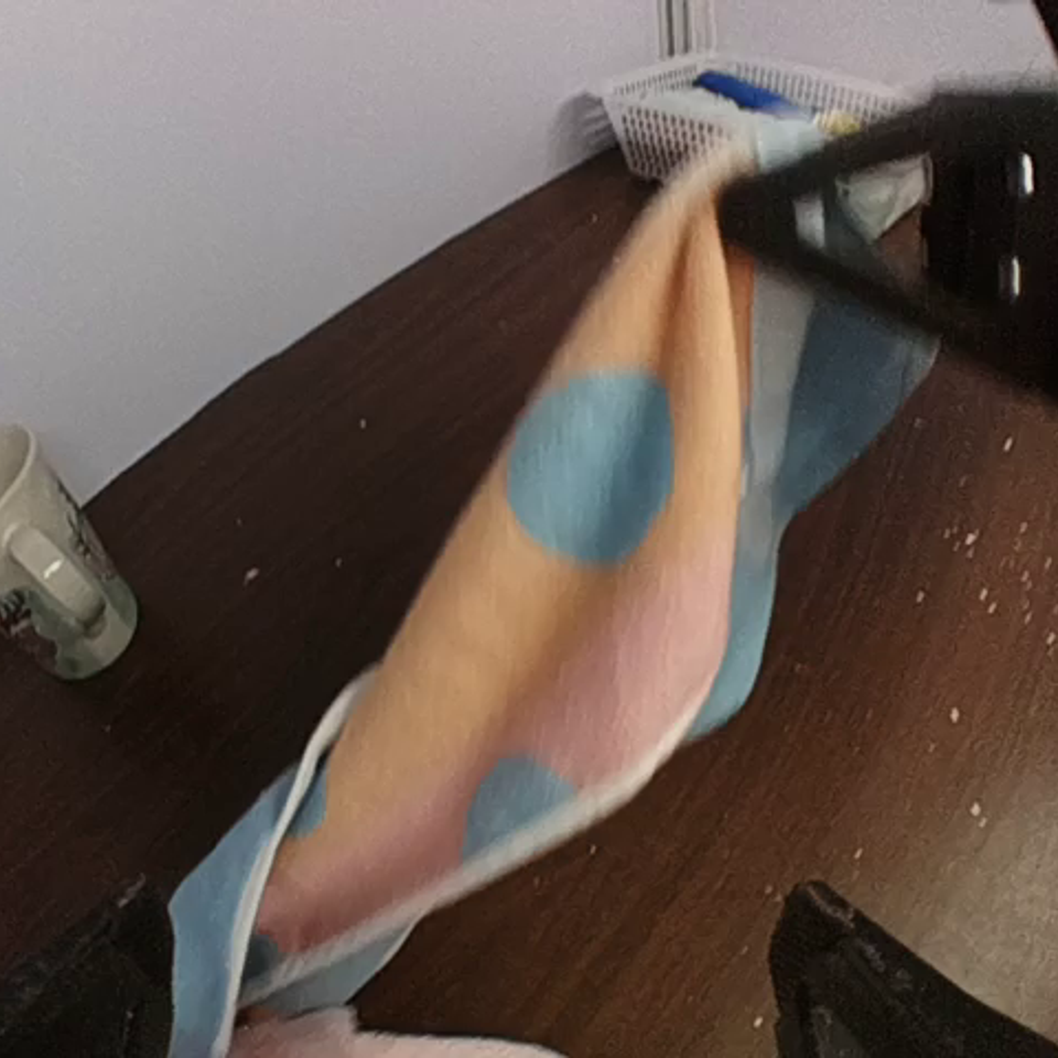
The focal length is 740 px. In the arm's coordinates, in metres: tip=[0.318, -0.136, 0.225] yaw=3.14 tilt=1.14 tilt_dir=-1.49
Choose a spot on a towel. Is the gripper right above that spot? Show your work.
Towel: at (585, 627)
Where the gripper would land: (568, 1029)
Offset right in the picture ≈ 0.019 m
Offset up in the picture ≈ 0.071 m
Picture right, in the arm's axes = (cos(yaw), sin(yaw)) = (cos(3.14), sin(3.14)) = (-1.000, 0.002)
Picture up, in the arm's axes = (-sin(yaw), cos(yaw)) = (-0.002, -1.000)
Move = offset right * picture right + offset up * picture up = 0.019 * (-1.000, 0.002) + 0.071 * (-0.002, -1.000) = (-0.019, -0.071) m
Target = tip + move = (0.318, -0.136) + (-0.019, -0.071) = (0.299, -0.207) m
Length of the move = sqrt((-0.019)^2 + (-0.071)^2) = 0.073 m
Lined up (within 0.02 m)? 0.073 >= 0.02, so no
